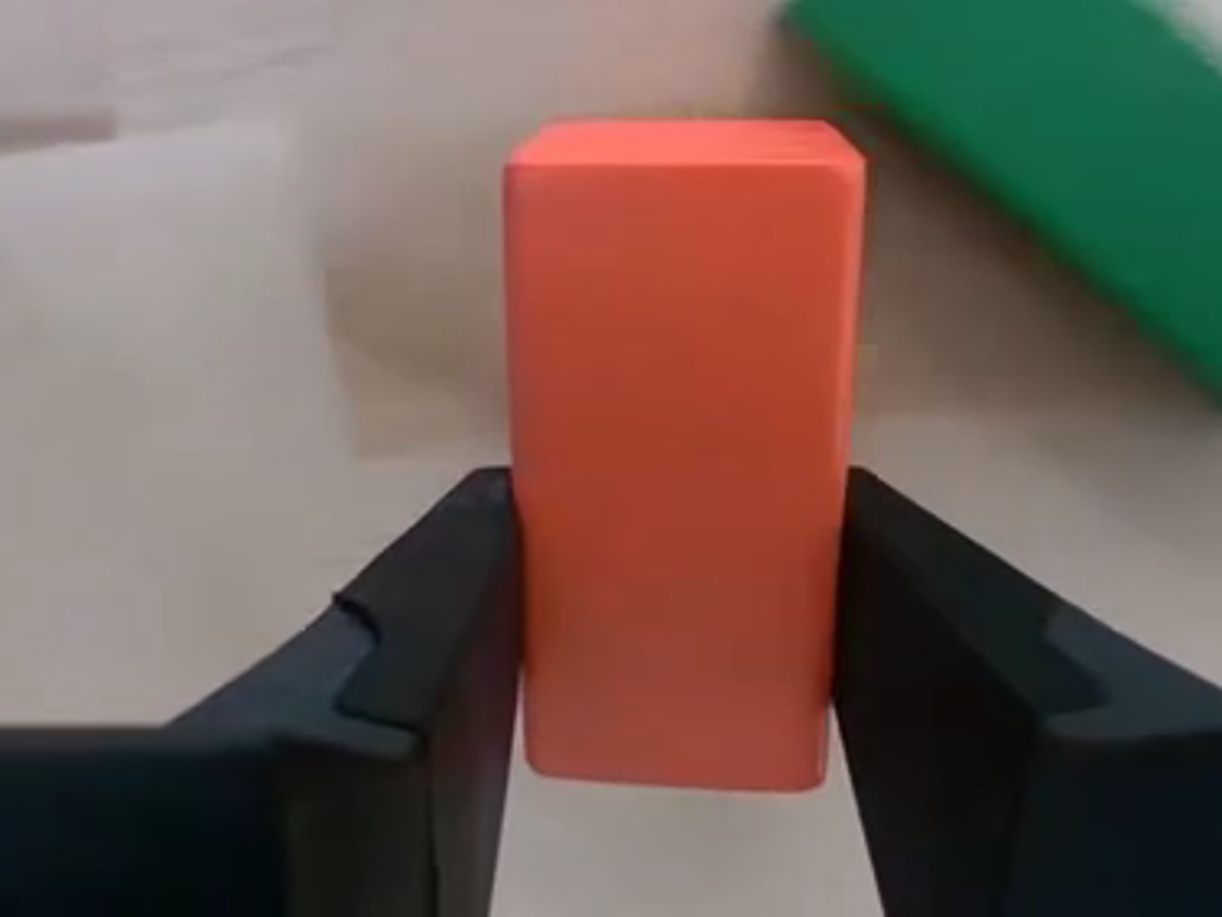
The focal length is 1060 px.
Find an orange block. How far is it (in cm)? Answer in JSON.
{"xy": [684, 219], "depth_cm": 8.7}
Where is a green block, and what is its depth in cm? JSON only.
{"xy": [966, 8], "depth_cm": 10.0}
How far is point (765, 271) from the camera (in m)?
0.087
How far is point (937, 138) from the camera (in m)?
0.103
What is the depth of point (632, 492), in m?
0.094
